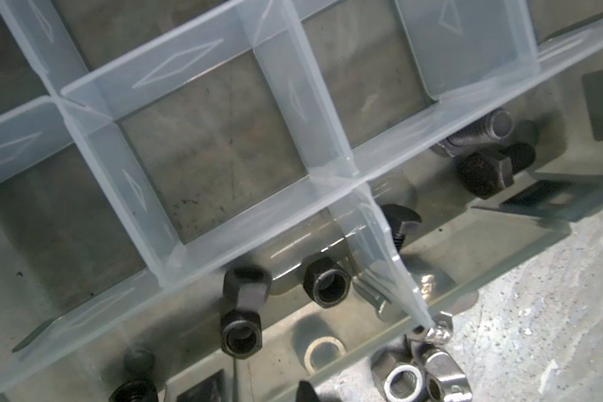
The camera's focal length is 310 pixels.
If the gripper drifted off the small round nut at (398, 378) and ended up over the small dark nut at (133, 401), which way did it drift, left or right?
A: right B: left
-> B
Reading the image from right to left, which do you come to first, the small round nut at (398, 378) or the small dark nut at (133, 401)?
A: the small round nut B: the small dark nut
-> A
